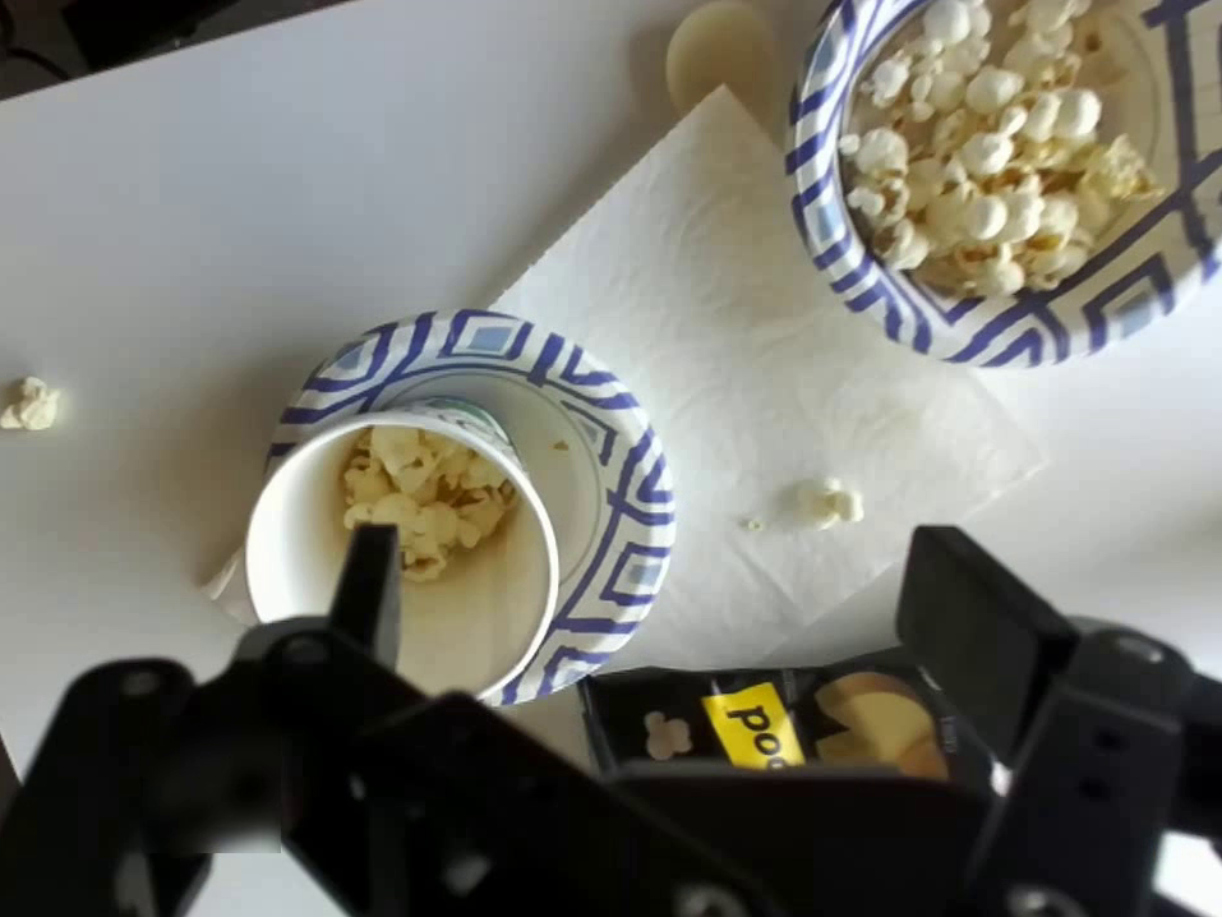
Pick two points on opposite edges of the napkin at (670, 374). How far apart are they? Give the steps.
Physical span ≈ 18.1 cm
Edges: (557, 243), (857, 589)
Apparent span = √((857 − 557)² + (589 − 243)²) = 458 px
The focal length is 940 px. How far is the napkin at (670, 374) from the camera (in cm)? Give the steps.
Depth = focal length × physical span / apparent span = 940 × 18.1 / 458 = 37.1 cm
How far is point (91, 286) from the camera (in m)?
0.370
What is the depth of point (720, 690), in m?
0.361
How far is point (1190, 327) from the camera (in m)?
0.336
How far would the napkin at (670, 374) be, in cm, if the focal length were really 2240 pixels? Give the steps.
Depth = focal length × physical span / apparent span = 2240 × 18.1 / 458 = 88.5 cm
